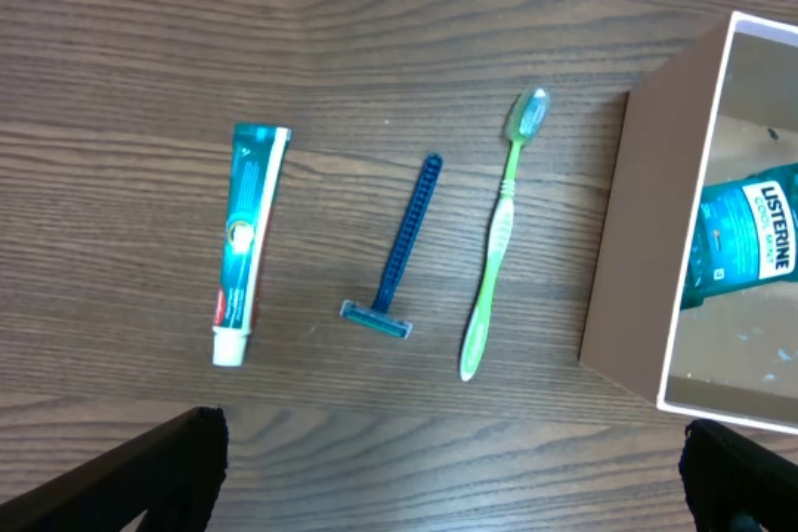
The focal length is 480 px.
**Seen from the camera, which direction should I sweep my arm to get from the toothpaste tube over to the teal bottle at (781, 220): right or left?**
right

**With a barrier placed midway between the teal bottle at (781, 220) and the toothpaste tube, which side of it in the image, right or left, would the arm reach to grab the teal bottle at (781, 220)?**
right

